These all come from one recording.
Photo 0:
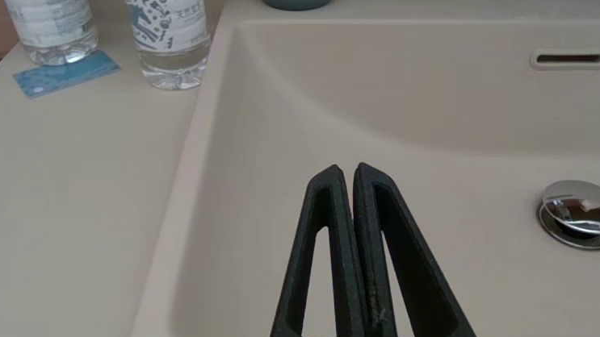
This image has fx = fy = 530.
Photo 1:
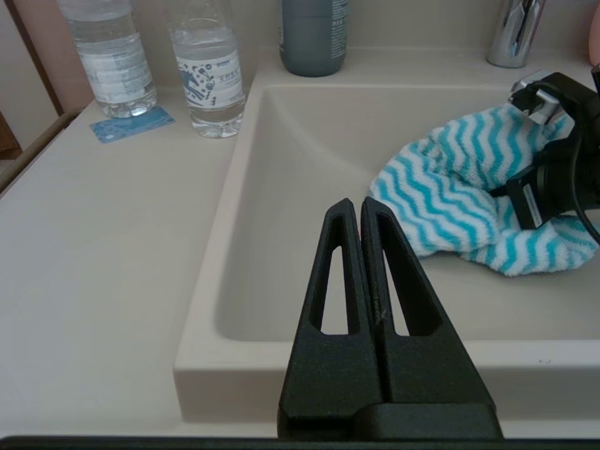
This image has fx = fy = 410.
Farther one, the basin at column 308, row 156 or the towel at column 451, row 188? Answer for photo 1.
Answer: the basin
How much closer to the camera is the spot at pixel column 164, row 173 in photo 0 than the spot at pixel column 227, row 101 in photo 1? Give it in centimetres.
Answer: 6.1 centimetres
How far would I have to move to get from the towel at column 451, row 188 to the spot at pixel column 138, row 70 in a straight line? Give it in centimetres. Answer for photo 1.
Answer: around 37.3 centimetres
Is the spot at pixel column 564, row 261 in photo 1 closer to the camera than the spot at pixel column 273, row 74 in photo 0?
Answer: yep
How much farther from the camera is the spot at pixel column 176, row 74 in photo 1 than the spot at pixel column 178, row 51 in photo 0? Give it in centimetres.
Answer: 10.2 centimetres
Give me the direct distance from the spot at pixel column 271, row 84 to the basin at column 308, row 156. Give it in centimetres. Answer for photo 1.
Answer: around 8.8 centimetres
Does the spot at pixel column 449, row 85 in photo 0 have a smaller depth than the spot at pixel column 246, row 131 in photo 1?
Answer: nope
